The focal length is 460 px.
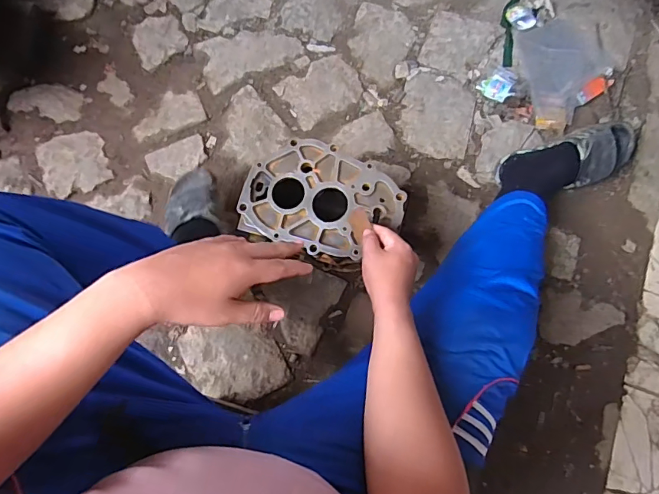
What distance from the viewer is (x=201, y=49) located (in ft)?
4.123

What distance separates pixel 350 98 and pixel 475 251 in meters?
0.568

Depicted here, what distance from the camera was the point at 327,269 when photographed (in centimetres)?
101.0

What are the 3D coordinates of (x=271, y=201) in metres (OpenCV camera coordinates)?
(-0.099, -0.078, 0.807)

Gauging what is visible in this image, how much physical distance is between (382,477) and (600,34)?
119.3 cm

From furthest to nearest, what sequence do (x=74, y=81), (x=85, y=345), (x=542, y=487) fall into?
1. (x=74, y=81)
2. (x=542, y=487)
3. (x=85, y=345)

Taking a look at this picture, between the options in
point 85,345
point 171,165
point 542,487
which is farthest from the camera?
point 171,165

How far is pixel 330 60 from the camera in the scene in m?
1.215

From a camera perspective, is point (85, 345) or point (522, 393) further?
point (522, 393)

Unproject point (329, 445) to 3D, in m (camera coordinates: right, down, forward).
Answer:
(0.001, 0.228, 0.524)

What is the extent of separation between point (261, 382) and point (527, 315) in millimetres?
530

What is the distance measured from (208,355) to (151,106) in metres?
0.672

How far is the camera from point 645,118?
1.061 metres

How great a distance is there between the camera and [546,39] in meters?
1.142

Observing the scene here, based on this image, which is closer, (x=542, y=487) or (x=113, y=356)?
(x=113, y=356)

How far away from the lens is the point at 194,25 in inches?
50.56

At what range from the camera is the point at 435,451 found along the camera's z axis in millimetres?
466

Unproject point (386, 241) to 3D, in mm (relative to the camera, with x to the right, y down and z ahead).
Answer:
(81, -7, 653)

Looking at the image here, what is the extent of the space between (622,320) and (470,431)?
53.6 cm

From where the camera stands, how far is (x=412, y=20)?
123.1 cm

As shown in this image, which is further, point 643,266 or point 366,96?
point 366,96

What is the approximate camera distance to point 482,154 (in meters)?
1.087

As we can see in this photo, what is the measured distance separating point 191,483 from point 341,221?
497 millimetres
